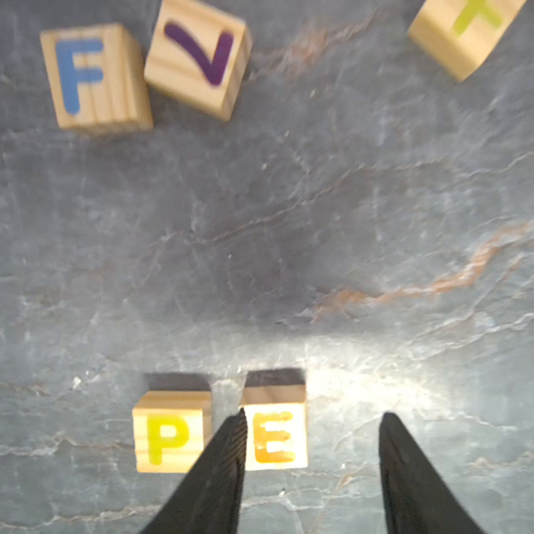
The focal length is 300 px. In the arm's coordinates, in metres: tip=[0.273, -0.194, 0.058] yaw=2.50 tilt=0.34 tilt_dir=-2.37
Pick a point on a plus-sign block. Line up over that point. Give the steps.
Plus-sign block: at (457, 28)
Where the gripper would land: (297, 363)
Offset right in the image ≈ 0.058 m
Offset up in the image ≈ 0.127 m
Image right, in the arm's axes = (cos(yaw), sin(yaw)) = (cos(2.50), sin(2.50)) = (-0.801, 0.598)
Image up, in the arm's axes = (-sin(yaw), cos(yaw)) = (-0.598, -0.801)
Move = offset right · image right + offset up · image up = 0.058 · (-0.801, 0.598) + 0.127 · (-0.598, -0.801) = (-0.122, -0.067) m
Target = tip + move = (0.273, -0.194) + (-0.122, -0.067) = (0.151, -0.261) m
Length of the move = √((-0.122)² + (-0.067)²) = 0.139 m
Already lined up (within 0.02 m)? 0.139 ≥ 0.02, so no
